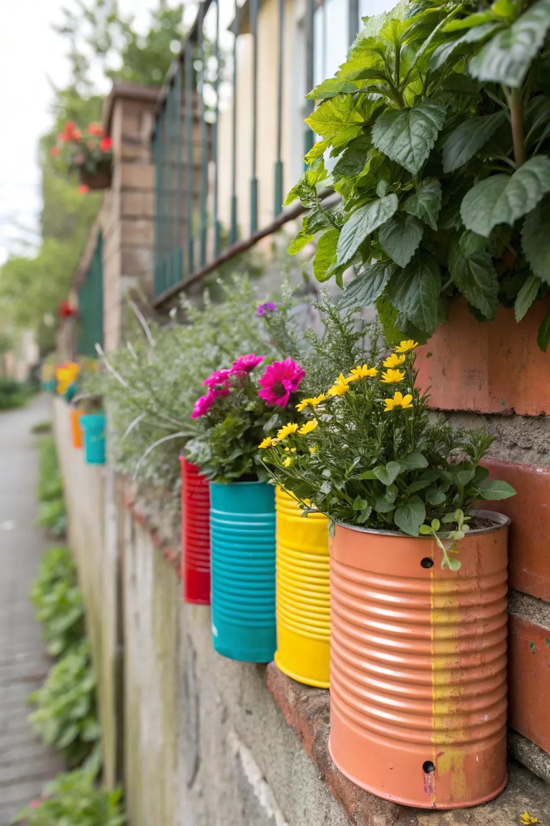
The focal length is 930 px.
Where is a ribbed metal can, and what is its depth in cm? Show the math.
Location: (420, 665)
Endpoints: (413, 539), (428, 806)
Size in pixels = sqrt((428 - 413)**2 + (806 - 539)**2) = 267 px
Physical size ~ 12.0 cm
Depth = focal length * physical size / size in pixels = 930 * 12.0 / 267 = 41.8 cm
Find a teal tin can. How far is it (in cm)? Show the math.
Location: (243, 571)
Endpoints: (241, 482), (246, 662)
Size in pixels = sqrt((246 - 241)**2 + (662 - 482)**2) = 180 px
Physical size ~ 11.3 cm
Depth = focal length * physical size / size in pixels = 930 * 11.3 / 180 = 58.4 cm
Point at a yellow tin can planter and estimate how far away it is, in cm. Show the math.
Location: (303, 593)
Endpoints: (288, 494), (308, 684)
Size in pixels = sqrt((308 - 288)**2 + (684 - 494)**2) = 191 px
Physical size ~ 10.5 cm
Depth = focal length * physical size / size in pixels = 930 * 10.5 / 191 = 51.1 cm
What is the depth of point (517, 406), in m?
0.445
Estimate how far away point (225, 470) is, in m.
0.592
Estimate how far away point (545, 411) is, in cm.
42.8
